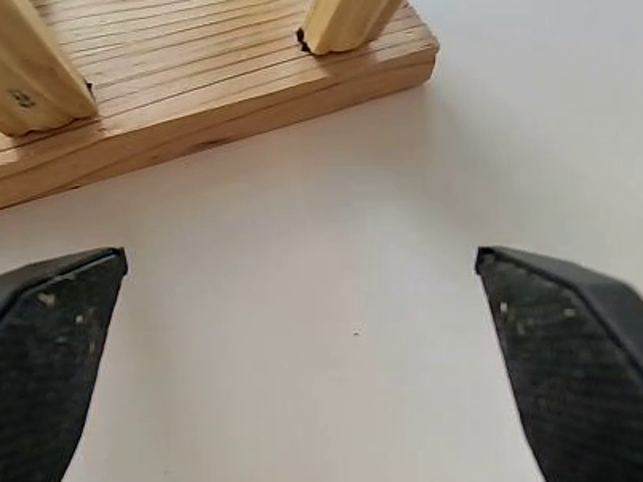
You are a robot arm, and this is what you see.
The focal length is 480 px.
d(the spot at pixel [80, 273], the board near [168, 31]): 5 in.
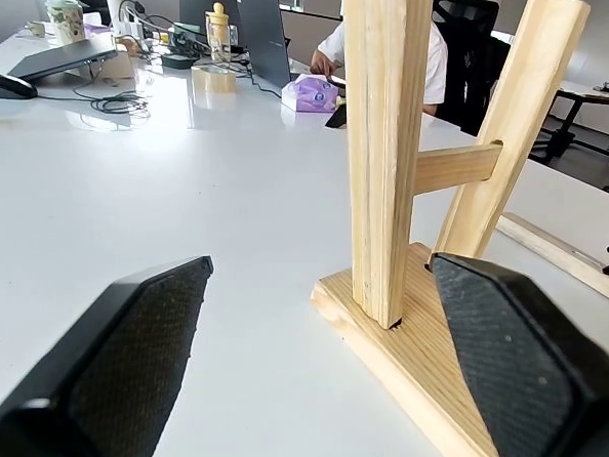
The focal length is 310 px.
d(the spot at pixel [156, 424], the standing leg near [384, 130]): 6 in.
